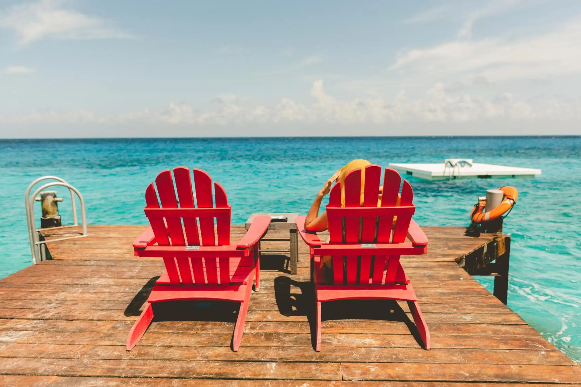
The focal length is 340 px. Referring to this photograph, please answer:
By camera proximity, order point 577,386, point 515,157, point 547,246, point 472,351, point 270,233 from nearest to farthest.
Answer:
1. point 577,386
2. point 472,351
3. point 270,233
4. point 547,246
5. point 515,157

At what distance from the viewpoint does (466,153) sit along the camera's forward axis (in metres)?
49.0

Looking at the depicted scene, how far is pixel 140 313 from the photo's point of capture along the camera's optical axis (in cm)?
303

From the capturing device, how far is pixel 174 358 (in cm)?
233

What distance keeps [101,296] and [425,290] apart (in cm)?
327

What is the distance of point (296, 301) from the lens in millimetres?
3211

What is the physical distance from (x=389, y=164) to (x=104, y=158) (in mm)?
32629

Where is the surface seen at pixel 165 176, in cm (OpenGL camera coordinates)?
(-93, 13, -250)

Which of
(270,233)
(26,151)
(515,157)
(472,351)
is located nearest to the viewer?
(472,351)

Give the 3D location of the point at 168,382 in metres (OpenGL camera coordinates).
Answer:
(-0.75, -1.17, -2.09)

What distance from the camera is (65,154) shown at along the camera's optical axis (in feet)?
155

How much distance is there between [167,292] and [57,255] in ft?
9.24

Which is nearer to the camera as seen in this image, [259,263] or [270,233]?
[259,263]

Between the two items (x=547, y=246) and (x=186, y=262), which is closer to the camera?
(x=186, y=262)

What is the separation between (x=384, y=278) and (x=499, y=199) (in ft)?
11.0

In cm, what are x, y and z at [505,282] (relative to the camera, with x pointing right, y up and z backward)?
(327, -136, -514)

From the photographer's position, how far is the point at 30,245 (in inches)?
173

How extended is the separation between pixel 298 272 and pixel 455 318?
1.76m

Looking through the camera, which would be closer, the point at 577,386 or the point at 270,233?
the point at 577,386

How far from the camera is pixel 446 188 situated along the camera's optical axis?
663 inches

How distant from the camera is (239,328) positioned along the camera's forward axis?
8.24 feet

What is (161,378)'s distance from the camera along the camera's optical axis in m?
2.13

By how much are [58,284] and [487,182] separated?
20118 millimetres
